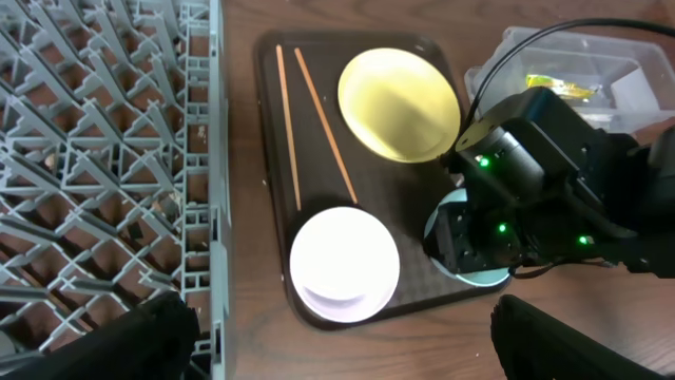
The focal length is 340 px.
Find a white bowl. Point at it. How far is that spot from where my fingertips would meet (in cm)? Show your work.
Where the fingertips would meet: at (336, 311), depth ≈ 9.5 cm
White bowl: at (345, 262), depth ≈ 40.5 cm
Ahead = object depth - fingertip depth = 40.5 - 9.5 = 31.0 cm
Right of the fingertips ≈ 0.7 cm
Down from the fingertips ≈ 5.1 cm
Total distance = sqrt(ahead^2 + right^2 + down^2) = sqrt(31.0^2 + 0.7^2 + 5.1^2) = 31.4 cm
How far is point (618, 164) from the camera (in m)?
0.213
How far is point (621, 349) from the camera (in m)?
0.471
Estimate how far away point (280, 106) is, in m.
0.452
